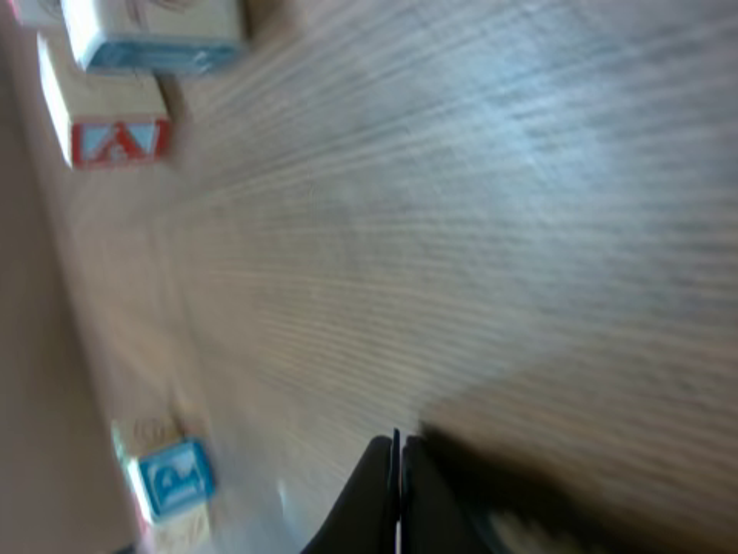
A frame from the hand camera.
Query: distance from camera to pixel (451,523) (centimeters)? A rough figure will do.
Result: 6 centimeters
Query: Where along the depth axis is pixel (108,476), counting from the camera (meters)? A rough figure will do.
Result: 0.74 meters
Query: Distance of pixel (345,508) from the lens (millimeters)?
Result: 65 millimeters
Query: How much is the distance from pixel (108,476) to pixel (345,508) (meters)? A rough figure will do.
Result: 0.82 meters
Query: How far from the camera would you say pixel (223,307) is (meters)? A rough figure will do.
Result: 0.17 meters
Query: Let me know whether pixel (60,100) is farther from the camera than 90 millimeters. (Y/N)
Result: Y
